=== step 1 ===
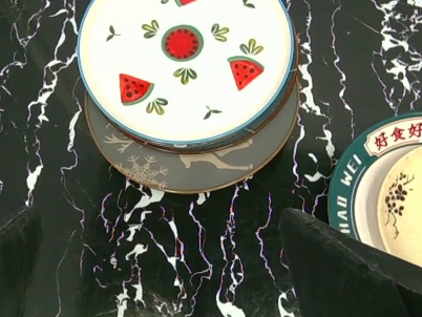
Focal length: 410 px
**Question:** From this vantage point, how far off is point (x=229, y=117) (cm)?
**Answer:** 38.0 cm

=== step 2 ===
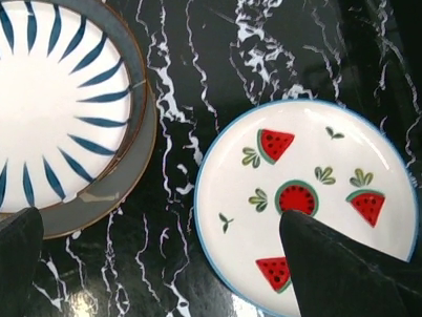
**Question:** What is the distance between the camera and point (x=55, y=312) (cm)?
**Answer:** 35.8 cm

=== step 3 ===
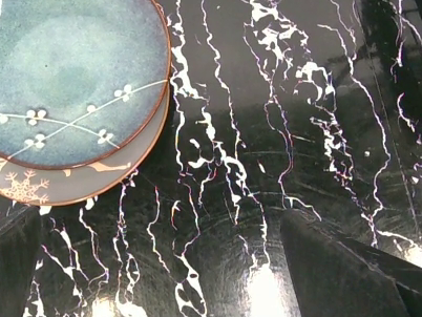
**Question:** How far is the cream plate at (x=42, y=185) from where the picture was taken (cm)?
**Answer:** 36.3 cm

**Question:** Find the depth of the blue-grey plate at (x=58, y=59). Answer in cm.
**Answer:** 39.4 cm

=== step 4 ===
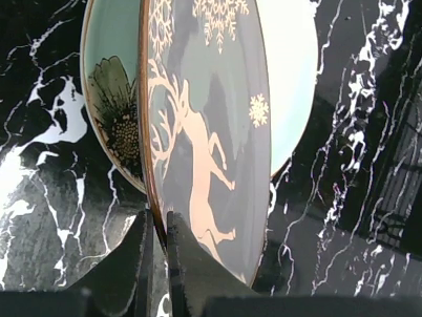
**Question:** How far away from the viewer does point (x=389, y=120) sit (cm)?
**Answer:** 46.4 cm

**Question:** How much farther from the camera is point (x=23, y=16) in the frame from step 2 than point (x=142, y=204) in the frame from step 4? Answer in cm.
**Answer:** 7.5 cm

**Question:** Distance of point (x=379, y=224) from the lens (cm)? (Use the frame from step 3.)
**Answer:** 39.2 cm

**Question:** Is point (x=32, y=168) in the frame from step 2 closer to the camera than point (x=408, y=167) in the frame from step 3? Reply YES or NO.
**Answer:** YES

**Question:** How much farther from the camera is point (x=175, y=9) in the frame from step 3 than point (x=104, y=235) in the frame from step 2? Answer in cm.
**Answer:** 6.9 cm

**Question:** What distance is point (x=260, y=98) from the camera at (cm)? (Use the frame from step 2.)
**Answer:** 42.7 cm

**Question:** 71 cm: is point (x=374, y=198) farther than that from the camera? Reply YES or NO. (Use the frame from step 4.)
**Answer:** NO

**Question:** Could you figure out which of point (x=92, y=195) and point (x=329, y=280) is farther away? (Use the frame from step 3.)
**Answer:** Point (x=92, y=195)

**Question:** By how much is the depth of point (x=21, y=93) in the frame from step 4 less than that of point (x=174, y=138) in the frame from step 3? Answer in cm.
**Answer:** 18.4 cm

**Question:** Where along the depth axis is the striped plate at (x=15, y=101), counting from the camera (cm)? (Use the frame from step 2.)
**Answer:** 34.8 cm

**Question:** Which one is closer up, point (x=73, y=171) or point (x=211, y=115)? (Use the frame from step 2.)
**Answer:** Point (x=73, y=171)

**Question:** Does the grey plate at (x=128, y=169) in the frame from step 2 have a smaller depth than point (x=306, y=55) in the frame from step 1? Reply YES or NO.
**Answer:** YES

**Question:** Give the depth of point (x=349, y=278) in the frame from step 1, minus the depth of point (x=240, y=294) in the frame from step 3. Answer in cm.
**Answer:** -26.9 cm

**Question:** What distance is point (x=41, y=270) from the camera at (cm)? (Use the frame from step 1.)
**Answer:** 37.7 cm

